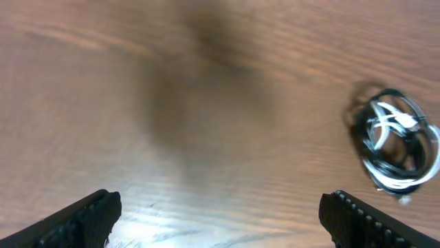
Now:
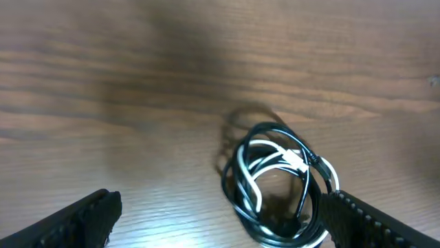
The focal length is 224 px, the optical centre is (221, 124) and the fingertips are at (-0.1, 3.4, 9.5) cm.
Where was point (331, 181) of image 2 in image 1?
[433, 141]
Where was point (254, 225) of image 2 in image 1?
[375, 157]
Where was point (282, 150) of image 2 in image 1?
[397, 113]
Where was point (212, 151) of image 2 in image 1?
[342, 105]
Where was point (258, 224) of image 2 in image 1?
[378, 157]
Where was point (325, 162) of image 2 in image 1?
[431, 127]
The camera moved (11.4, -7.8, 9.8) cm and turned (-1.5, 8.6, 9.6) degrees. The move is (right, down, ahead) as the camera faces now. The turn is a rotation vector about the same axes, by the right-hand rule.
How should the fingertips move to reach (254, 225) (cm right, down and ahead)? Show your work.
In image 1: (375, 157)
Lens distortion: small
Without the rotation = (375, 157) rotated by (1.5, -8.6, -9.6) degrees = (332, 127)
Disparity in y = 127 - 225 = -98 px
Pixels from centre = 127 - 124 = 3 px
Depth = (focal length * move down - pixels from centre * move ahead) / disparity = (224 * (-7.8) - 3 * 9.8) / (-98) = (-1747.2 - 29.4) / (-98) = -1776.6 / (-98) = 18.1 cm
Right of the camera = (x - centre x) * depth / focal length = (254 - 221) * 18.1 / 224 = 2.7 cm
Down from the camera = (y - centre y) * depth / focal length = (225 - 124) * 18.1 / 224 = 8.2 cm
From the fingertips = (right, down, depth) - fingertips = (2.7, 8.2, 18.1) - (-0.1, 3.4, 9.5) = (2.8, 4.8, 8.6) cm
Between the fingers? no
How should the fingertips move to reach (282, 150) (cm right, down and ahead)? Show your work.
In image 1: (397, 113)
Lens distortion: small
Without the rotation = (397, 113) rotated by (1.5, -8.6, -9.6) degrees = (344, 85)
Disparity in y = 85 - 150 = -65 px
Pixels from centre = 85 - 124 = -39 px
Depth = (focal length * move down - pixels from centre * move ahead) / disparity = (224 * (-7.8) - (-39) * 9.8) / (-65) = (-1747.2 - (-382.2)) / (-65) = -1365 / (-65) = 21.0 cm
Right of the camera = (x - centre x) * depth / focal length = (282 - 221) * 21.0 / 224 = 5.7 cm
Down from the camera = (y - centre y) * depth / focal length = (150 - 124) * 21.0 / 224 = 2.4 cm
From the fingertips = (right, down, depth) - fingertips = (5.7, 2.4, 21.0) - (-0.1, 3.4, 9.5) = (5.8, -1.0, 11.5) cm
Between the fingers? no
